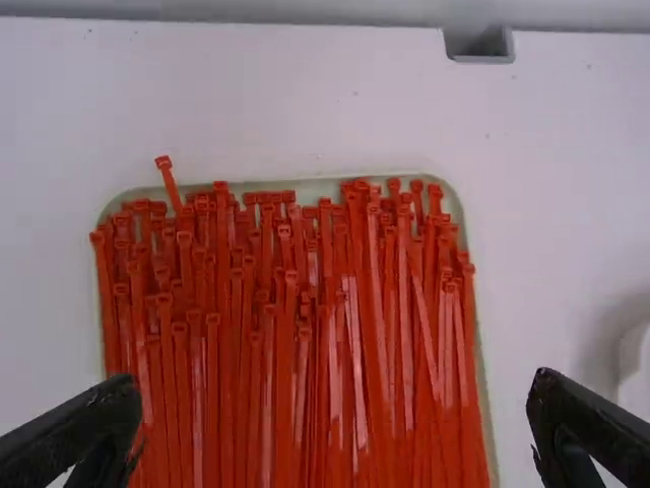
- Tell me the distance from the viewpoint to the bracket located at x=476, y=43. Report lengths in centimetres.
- 36.5 centimetres.
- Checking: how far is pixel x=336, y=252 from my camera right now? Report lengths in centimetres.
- 28.5 centimetres.
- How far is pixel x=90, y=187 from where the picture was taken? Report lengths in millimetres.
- 267 millimetres.
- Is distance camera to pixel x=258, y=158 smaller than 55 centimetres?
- Yes.
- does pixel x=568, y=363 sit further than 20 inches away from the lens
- No.
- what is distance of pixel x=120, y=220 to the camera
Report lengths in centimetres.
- 25.8 centimetres.
